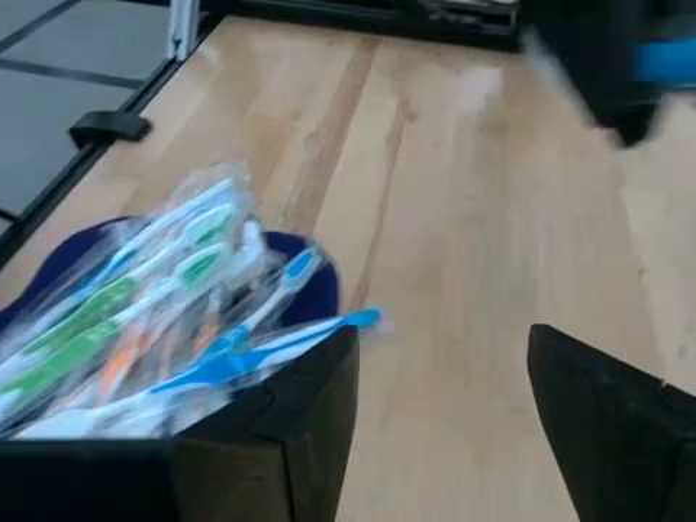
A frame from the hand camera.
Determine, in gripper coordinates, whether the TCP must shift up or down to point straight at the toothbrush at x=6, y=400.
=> The gripper should go down.
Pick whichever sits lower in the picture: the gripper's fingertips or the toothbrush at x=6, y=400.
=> The toothbrush at x=6, y=400 is lower in the picture.
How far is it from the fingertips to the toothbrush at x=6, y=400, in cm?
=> Distance is 22.4 cm.
